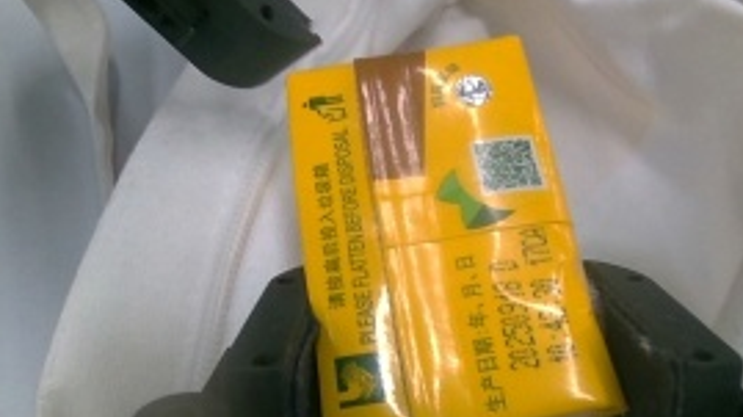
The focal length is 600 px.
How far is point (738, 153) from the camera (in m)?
0.160
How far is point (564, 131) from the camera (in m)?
0.217
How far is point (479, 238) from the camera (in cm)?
7.8
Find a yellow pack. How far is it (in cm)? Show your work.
Position in the image: (468, 376)
Opposite edges: (307, 286), (569, 231)
Size in pixels = sqrt((569 - 307)**2 + (286 - 231)**2) = 268 px
True size ~ 3.5 cm
Depth = focal length * true size / size in pixels = 600 * 3.5 / 268 = 7.8 cm
